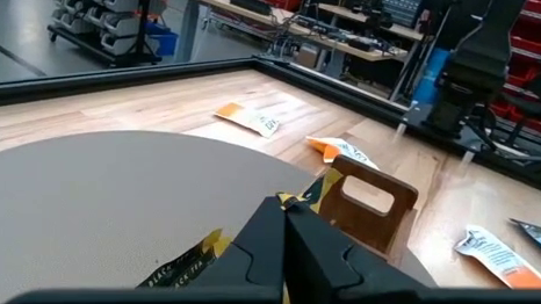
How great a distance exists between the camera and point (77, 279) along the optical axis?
0.21m

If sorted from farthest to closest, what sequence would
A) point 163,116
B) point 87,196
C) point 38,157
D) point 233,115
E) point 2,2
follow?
1. point 2,2
2. point 233,115
3. point 163,116
4. point 38,157
5. point 87,196

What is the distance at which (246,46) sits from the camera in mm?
4253

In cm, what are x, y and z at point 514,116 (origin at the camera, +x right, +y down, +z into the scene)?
(229.6, -33.5, 364.8)

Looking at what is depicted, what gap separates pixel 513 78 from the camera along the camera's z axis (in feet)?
12.22

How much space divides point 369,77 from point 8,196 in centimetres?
383.3

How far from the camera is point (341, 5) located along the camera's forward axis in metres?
4.50

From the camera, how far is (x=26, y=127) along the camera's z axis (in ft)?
1.11

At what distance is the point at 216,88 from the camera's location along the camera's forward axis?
58.4 centimetres

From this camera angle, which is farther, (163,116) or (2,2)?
(2,2)

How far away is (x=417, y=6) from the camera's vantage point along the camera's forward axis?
3.87 meters

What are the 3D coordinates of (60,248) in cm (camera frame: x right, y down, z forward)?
(-13.2, 6.1, 22.7)

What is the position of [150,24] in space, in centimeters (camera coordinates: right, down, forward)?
(-102.5, -108.2, 313.2)

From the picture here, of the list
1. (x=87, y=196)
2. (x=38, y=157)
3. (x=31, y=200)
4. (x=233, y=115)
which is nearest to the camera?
(x=31, y=200)

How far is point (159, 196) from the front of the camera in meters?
0.30

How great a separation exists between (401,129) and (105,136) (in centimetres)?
46.0

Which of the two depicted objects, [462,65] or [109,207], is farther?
[462,65]

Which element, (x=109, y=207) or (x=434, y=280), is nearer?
(x=109, y=207)

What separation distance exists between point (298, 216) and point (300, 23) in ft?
7.08

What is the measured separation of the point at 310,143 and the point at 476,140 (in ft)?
1.04

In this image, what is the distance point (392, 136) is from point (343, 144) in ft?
0.48

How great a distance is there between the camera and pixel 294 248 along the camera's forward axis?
0.275 feet

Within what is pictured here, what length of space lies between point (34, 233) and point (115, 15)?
9.595ft
